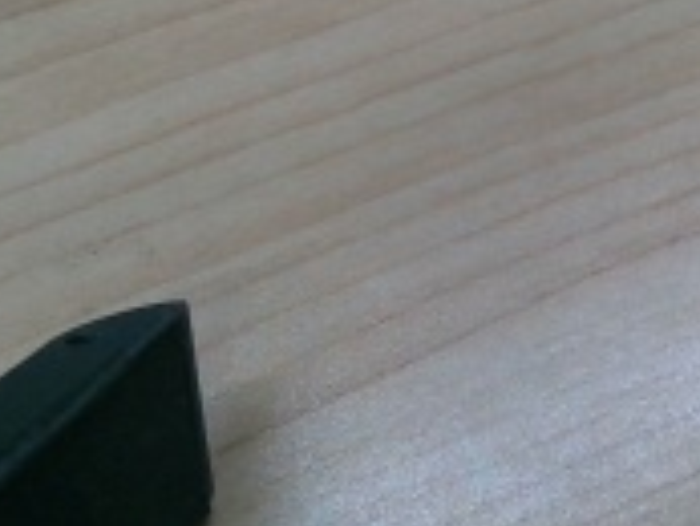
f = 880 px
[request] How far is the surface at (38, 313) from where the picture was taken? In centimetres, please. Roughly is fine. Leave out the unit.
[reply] 12
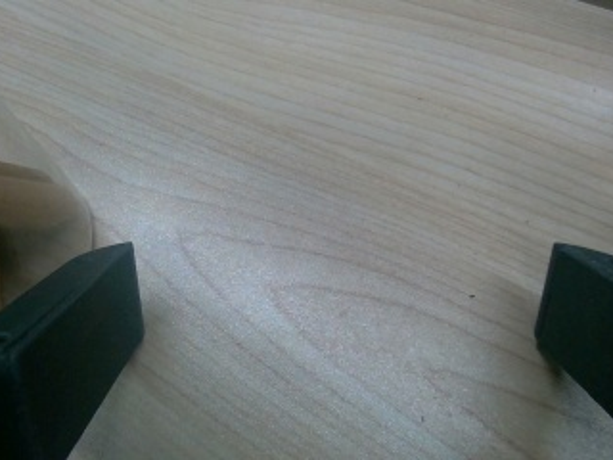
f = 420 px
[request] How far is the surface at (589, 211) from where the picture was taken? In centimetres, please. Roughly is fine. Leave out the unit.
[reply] 11
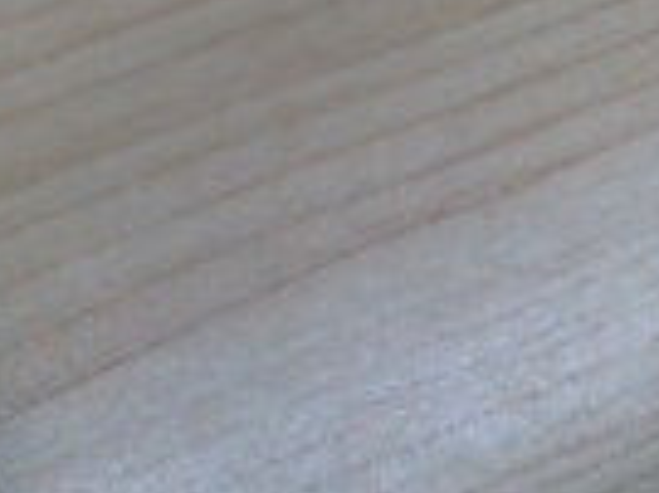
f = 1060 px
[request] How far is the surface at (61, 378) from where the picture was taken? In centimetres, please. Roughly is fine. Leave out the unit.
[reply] 10
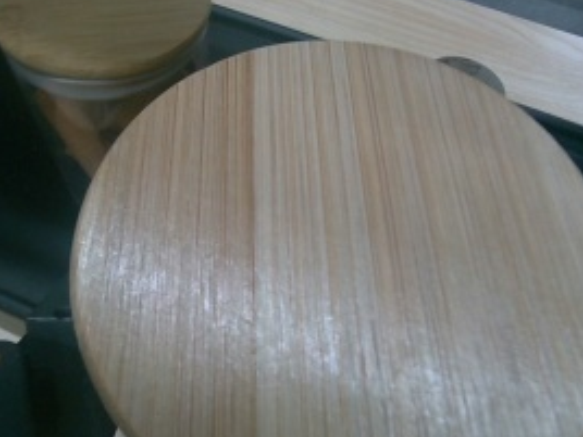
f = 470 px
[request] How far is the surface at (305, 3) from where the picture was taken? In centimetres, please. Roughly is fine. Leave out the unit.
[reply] 31
